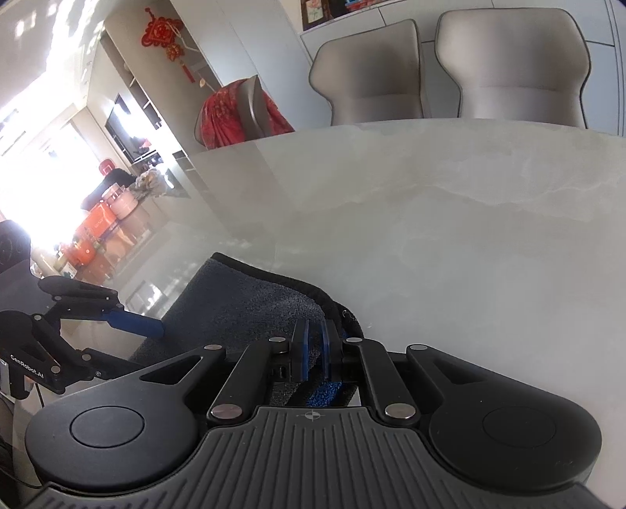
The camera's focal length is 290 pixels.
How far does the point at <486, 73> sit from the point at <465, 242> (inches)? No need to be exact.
29 inches
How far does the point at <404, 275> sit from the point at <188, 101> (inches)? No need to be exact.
123 inches
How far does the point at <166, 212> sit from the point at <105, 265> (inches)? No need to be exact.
8 inches
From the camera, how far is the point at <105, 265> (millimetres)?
541 millimetres
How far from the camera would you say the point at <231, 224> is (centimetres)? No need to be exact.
36 centimetres
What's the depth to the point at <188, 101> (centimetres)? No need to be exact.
245 centimetres
